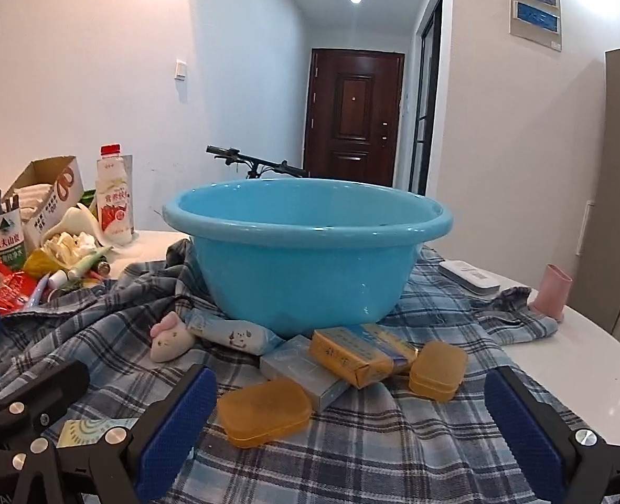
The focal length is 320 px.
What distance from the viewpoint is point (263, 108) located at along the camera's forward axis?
243.5 cm

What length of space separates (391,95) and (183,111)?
3018 mm

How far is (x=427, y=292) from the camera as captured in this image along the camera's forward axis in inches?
14.72

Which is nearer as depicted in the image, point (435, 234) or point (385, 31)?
point (435, 234)

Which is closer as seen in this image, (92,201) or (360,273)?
(360,273)

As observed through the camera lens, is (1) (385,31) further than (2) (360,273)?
Yes

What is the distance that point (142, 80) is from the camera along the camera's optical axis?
3.439 ft

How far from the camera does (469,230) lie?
149.3 cm

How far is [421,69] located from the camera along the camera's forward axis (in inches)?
105.75

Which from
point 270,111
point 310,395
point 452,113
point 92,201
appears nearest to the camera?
point 310,395

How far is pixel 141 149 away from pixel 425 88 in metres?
2.367

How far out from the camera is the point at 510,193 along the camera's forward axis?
137.9 cm

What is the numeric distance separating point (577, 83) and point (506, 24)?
0.488 metres

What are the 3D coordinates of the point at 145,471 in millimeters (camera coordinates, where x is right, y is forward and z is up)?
(-43, 59, -53)

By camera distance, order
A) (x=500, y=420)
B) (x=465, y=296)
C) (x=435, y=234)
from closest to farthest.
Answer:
(x=500, y=420)
(x=435, y=234)
(x=465, y=296)

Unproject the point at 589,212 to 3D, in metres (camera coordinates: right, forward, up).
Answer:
(1.519, 1.269, 0.256)

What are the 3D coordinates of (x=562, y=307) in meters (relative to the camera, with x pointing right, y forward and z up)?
(0.318, 0.312, -0.067)

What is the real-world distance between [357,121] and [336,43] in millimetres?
1108

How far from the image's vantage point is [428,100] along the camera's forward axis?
7.480 ft

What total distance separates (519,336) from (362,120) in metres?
3.940

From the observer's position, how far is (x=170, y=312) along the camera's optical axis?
10.91 inches

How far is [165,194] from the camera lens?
4.534 feet

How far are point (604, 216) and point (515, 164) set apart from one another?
583mm
